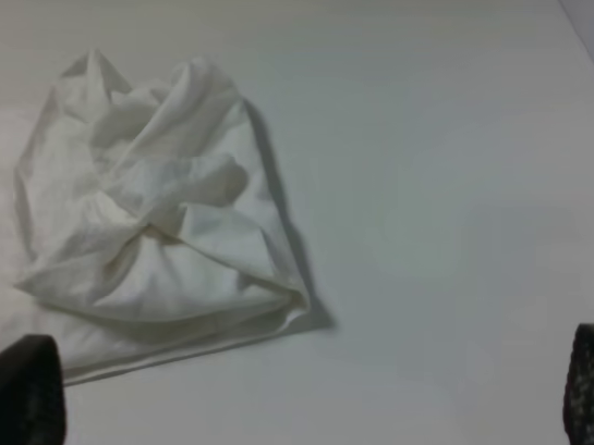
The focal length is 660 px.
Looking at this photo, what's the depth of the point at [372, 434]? It's about 14.8 inches away.
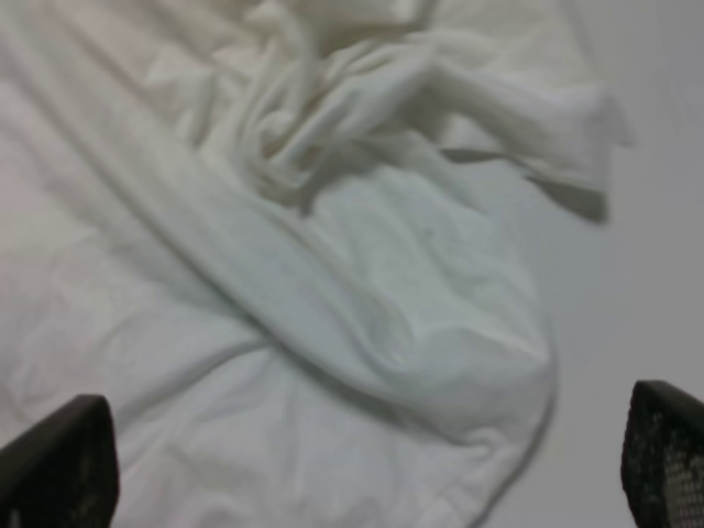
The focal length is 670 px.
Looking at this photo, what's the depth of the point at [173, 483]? It's about 13.1 inches away.
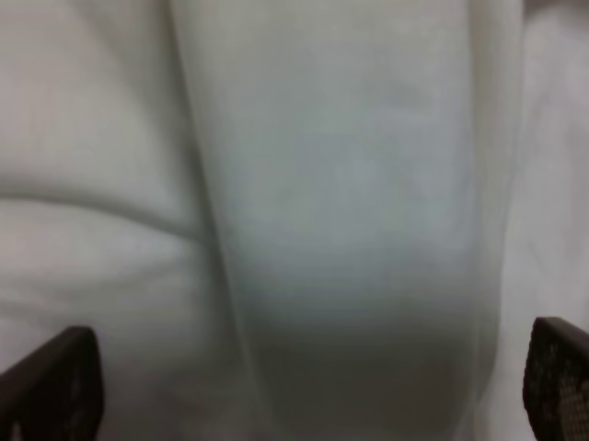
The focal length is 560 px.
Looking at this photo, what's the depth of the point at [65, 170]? It's about 4.1 inches away.
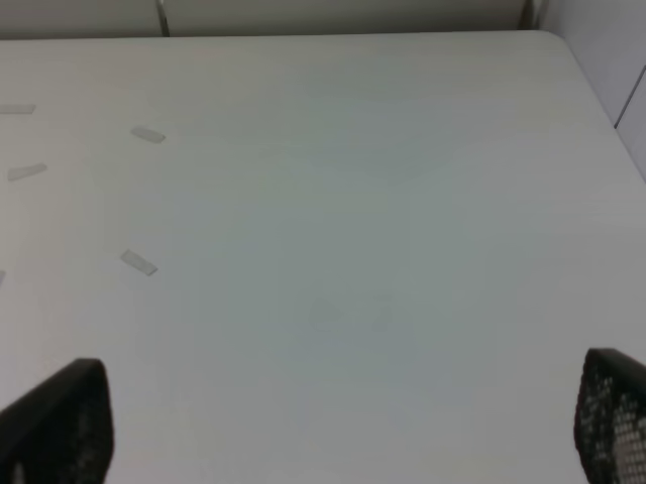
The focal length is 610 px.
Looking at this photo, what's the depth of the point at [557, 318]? It's about 17.3 inches away.
